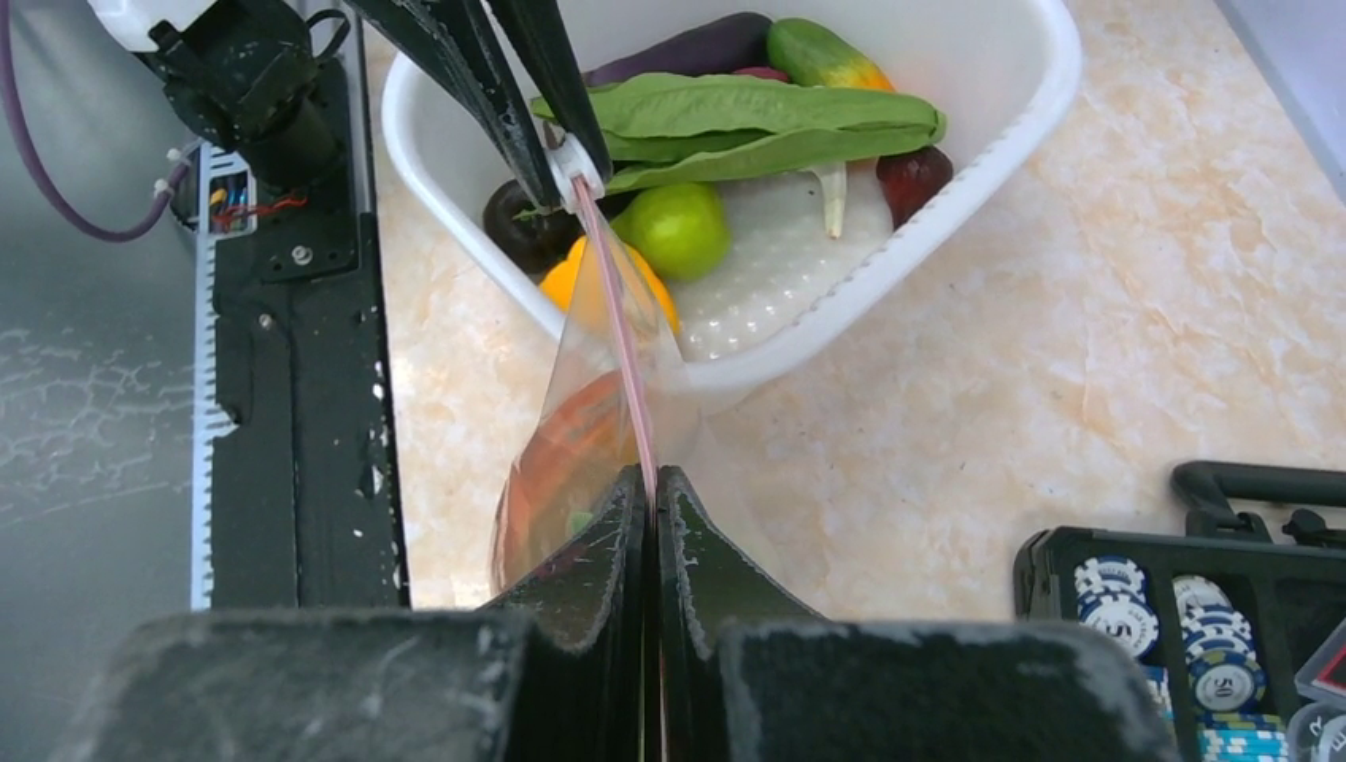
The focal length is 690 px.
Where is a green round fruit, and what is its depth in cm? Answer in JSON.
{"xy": [670, 223], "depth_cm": 43.1}
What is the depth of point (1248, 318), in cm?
47.3
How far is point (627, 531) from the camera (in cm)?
10.6
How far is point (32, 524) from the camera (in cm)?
43.8
